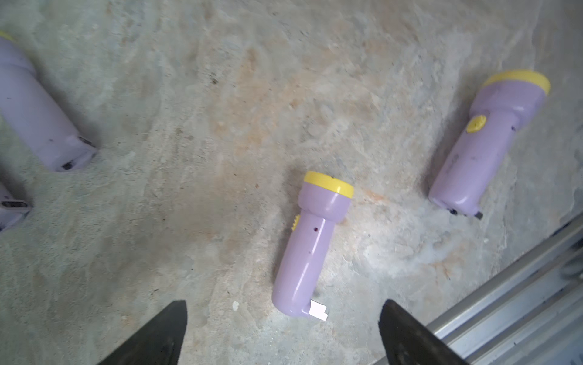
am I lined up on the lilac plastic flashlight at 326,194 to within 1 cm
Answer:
No
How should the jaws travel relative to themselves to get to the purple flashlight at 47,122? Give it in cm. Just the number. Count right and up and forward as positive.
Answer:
-20.0, +6.0, +11.7
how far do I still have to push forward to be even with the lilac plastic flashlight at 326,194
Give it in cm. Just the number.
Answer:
8.8
